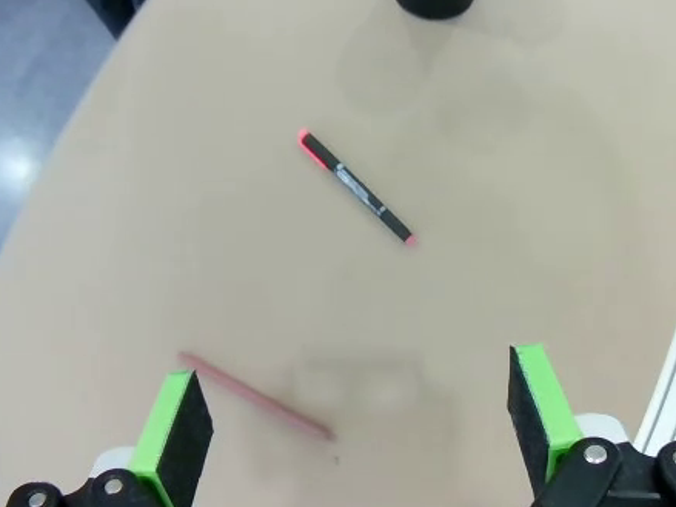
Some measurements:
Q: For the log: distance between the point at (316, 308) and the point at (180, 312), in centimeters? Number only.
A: 11.8
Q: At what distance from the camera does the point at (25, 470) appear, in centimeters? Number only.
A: 45.3
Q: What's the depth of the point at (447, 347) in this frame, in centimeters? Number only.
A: 43.9
